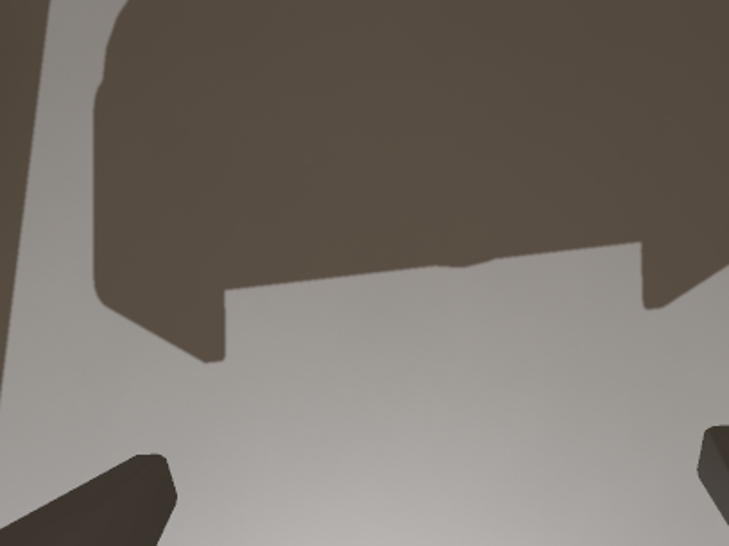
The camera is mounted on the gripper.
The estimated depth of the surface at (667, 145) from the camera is 5.5 inches.
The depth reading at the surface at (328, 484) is 5.0 inches.
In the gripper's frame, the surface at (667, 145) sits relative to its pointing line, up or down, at 2.0 inches up.
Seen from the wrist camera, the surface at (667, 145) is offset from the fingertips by 2.5 inches to the right.
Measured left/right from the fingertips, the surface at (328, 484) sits 1.0 inches to the left.
